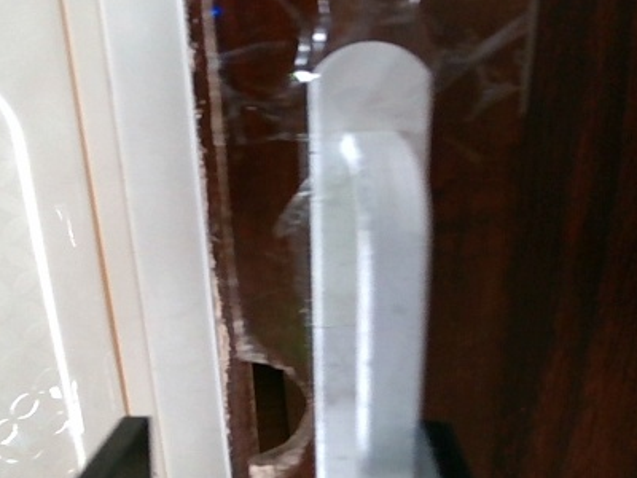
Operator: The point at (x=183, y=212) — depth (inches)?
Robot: The point at (x=183, y=212) sits about 9.4 inches away.
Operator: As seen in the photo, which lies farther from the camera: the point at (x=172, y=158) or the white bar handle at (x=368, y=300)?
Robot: That's the point at (x=172, y=158).
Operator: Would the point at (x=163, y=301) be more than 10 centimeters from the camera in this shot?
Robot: yes
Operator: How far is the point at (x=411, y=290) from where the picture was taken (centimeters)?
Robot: About 13.4 centimeters.
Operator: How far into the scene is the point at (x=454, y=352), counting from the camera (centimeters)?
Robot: Roughly 19.0 centimeters from the viewpoint.
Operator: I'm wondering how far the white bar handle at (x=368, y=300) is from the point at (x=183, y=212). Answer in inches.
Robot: Estimated: 4.9 inches.
